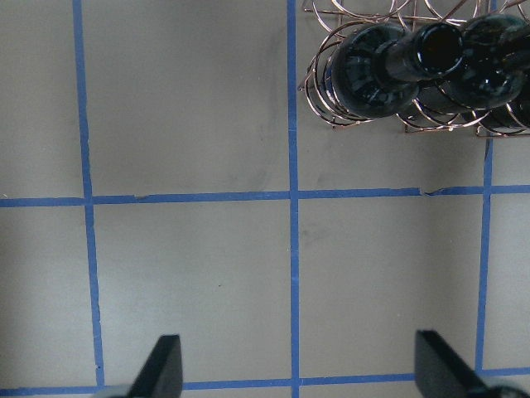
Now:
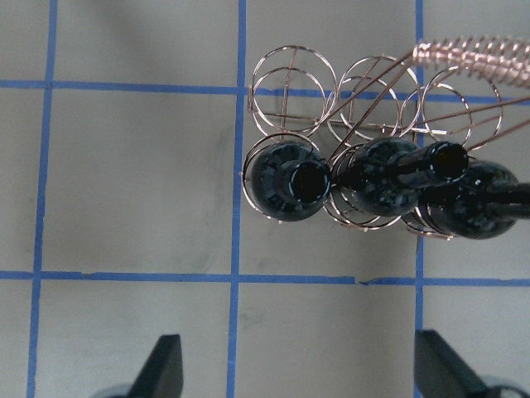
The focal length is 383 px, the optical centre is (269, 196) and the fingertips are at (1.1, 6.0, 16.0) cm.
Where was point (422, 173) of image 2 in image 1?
out of view
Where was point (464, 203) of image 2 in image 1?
out of view
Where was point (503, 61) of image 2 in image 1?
out of view
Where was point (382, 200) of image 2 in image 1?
[481, 88]
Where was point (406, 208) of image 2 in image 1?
[502, 99]
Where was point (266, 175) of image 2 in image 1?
[352, 65]
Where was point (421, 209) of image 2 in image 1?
[512, 104]
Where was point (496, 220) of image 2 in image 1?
out of view
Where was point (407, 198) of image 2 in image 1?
[510, 86]
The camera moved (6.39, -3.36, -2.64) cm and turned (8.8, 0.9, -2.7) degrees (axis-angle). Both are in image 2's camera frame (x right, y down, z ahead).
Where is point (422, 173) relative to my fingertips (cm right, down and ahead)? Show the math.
Match in image 1: out of view, so can't triangulate
Estimated depth ≈ 25.6 cm
Right of the camera = (x - centre x) · depth / focal length = (422 - 269) · 25.6 / 383 = 10.2 cm
Down from the camera = (y - centre y) · depth / focal length = (173 - 196) · 25.6 / 383 = -1.5 cm
Offset = (right, down, depth) - fingertips = (10.2, -1.5, 25.6) - (1.1, 6.0, 16.0) = (9.1, -7.5, 9.6) cm
Between the fingers? no
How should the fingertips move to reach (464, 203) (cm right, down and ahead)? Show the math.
Match in image 1: out of view, so can't triangulate
Estimated depth ≈ 32.9 cm
Right of the camera = (x - centre x) · depth / focal length = (464 - 269) · 32.9 / 383 = 16.8 cm
Down from the camera = (y - centre y) · depth / focal length = (203 - 196) · 32.9 / 383 = 0.6 cm
Offset = (right, down, depth) - fingertips = (16.8, 0.6, 32.9) - (1.1, 6.0, 16.0) = (15.7, -5.4, 16.9) cm
Between the fingers? no
